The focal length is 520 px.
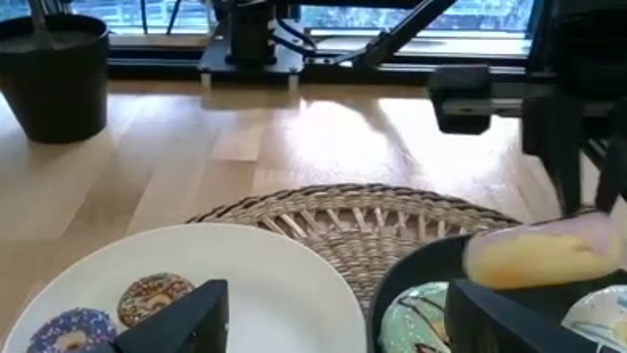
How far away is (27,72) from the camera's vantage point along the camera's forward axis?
0.428m

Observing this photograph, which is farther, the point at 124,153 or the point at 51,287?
the point at 124,153

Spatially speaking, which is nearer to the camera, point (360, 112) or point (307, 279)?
point (307, 279)

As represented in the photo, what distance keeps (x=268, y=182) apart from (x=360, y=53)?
10.28 inches

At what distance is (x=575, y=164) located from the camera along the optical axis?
26.6 centimetres

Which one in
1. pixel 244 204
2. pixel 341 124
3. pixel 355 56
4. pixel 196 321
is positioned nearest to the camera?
pixel 196 321

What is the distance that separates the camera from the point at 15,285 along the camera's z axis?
319 millimetres

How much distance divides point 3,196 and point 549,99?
0.398 m

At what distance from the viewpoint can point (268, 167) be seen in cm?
45.7

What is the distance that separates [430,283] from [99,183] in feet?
0.943

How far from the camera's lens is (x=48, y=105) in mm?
453

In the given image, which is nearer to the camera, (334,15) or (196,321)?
(196,321)

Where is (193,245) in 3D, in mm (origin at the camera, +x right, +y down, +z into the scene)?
(-80, 46, 336)

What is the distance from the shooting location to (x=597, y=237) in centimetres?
24.7

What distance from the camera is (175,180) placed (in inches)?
17.07

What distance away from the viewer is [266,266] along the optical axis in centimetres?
32.8

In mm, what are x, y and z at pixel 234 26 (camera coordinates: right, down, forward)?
(-90, -169, 593)

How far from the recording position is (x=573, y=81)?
276 millimetres

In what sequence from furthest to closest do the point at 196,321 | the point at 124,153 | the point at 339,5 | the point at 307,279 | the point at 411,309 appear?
the point at 339,5 > the point at 124,153 > the point at 307,279 > the point at 411,309 > the point at 196,321

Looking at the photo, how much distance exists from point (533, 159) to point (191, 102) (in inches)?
13.96

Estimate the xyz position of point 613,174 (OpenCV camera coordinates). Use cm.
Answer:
(14.8, -0.1, 26.0)

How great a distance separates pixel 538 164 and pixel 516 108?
192 millimetres

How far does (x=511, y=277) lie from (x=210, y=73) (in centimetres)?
43.7
